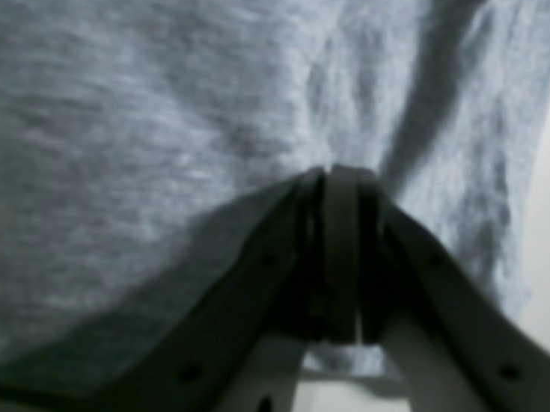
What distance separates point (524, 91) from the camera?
0.12 m

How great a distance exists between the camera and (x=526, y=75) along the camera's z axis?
12.4 cm

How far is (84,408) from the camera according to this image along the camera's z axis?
0.06 m

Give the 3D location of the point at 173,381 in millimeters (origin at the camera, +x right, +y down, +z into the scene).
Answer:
(-13, 24, 58)

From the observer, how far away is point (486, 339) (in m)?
0.06

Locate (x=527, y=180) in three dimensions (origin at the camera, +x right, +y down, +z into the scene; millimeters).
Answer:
(86, -9, 128)

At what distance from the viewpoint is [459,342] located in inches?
2.25

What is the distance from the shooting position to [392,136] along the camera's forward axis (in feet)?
0.38

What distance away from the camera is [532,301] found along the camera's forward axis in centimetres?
14.1

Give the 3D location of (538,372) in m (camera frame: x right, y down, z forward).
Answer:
(0.036, 0.023, 0.050)

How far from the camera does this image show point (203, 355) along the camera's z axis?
6.2cm

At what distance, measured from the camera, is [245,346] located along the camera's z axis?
0.209 ft
